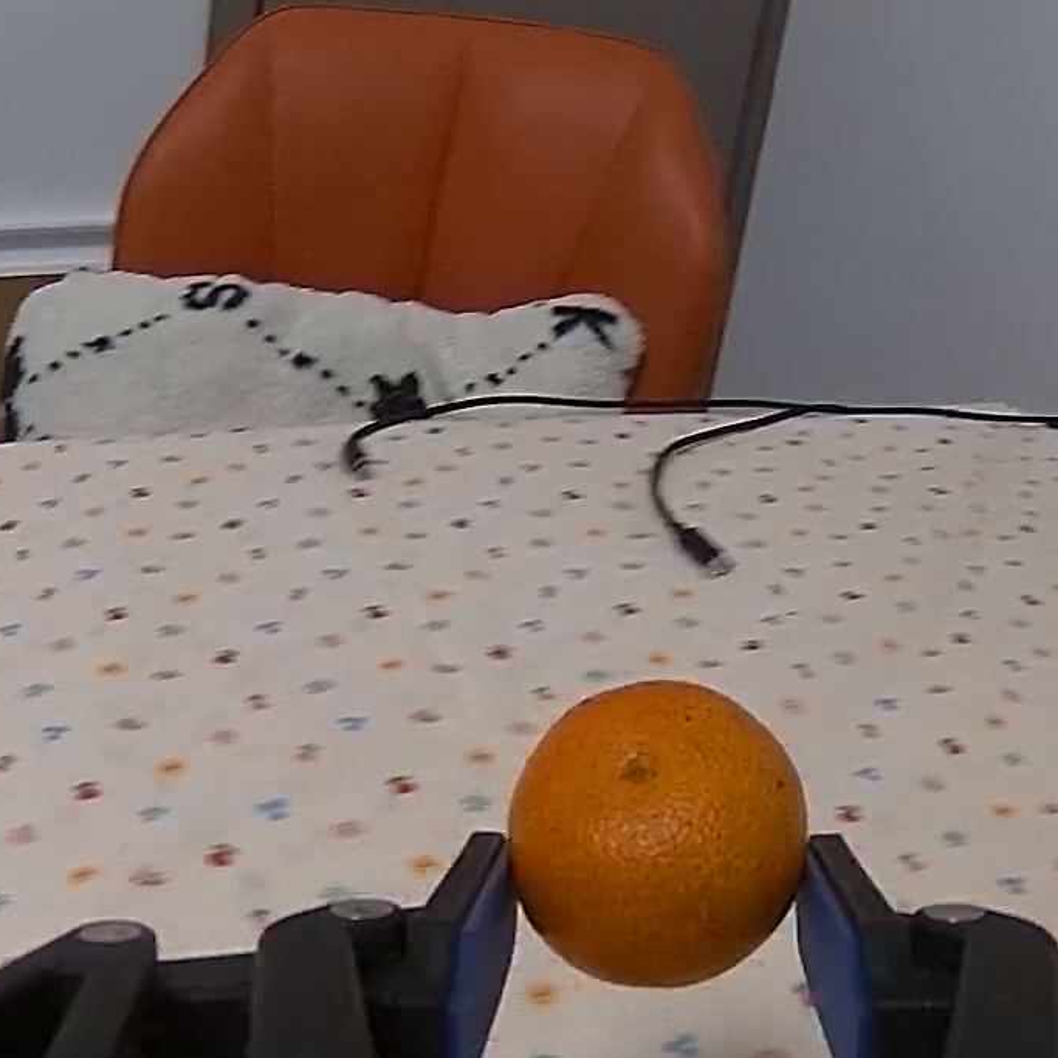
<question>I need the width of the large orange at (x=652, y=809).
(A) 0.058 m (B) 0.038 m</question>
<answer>B</answer>
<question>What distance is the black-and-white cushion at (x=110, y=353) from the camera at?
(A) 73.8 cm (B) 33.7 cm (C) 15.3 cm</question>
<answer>A</answer>
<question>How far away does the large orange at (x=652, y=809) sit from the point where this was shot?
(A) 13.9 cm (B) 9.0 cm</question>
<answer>A</answer>
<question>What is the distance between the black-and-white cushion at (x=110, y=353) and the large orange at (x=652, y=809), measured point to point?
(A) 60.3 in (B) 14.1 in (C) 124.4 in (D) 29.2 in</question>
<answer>D</answer>
